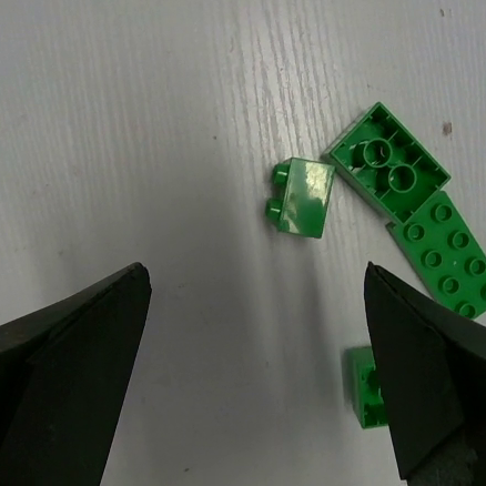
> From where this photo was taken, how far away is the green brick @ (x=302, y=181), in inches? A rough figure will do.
7 inches
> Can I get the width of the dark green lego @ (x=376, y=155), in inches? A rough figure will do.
2 inches
